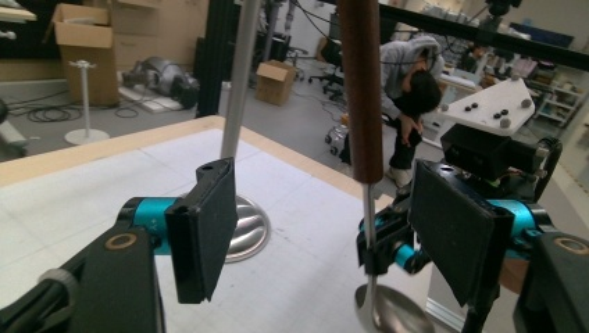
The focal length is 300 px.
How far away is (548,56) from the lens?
2.752ft

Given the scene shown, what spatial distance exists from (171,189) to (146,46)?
2.797 m

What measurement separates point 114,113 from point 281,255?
6.885 feet

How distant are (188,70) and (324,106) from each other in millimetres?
1581

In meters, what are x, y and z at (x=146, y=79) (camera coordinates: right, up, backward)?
(-1.175, 0.688, -2.381)

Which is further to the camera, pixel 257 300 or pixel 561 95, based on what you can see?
pixel 561 95

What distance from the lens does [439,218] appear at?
8.6 centimetres

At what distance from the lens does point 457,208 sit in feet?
0.253

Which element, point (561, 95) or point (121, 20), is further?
point (561, 95)

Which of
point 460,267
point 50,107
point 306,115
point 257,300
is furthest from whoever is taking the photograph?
point 306,115

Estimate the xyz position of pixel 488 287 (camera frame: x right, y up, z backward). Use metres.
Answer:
(0.045, -0.028, -0.069)

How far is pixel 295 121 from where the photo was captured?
2.857 metres

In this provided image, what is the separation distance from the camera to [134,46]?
2.630m

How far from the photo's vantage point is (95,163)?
17.95 inches

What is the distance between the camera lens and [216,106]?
5.136 feet

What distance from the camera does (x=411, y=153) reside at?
2.025 m

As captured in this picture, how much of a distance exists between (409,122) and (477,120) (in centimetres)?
175.7

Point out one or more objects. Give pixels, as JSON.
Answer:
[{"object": "wooden handle", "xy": [360, 90]}]
